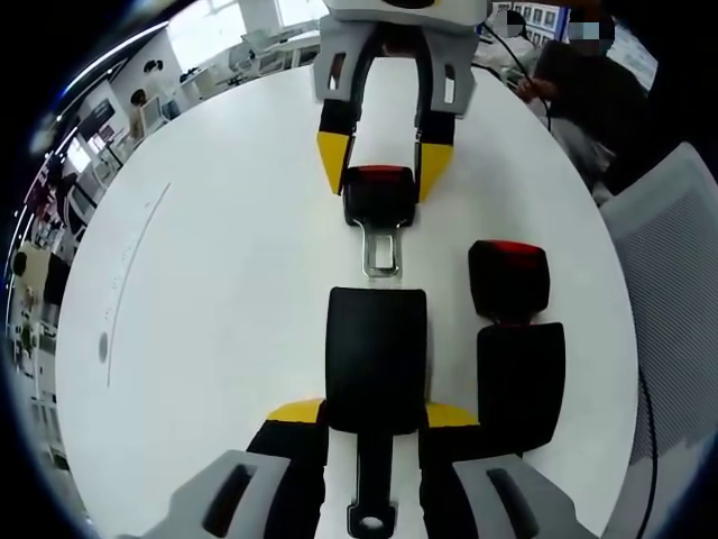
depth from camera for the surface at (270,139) 230 millimeters
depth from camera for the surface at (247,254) 170 millimeters
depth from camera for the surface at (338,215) 177 millimeters
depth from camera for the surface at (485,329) 119 millimeters
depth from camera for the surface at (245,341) 145 millimeters
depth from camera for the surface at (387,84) 276 millimeters
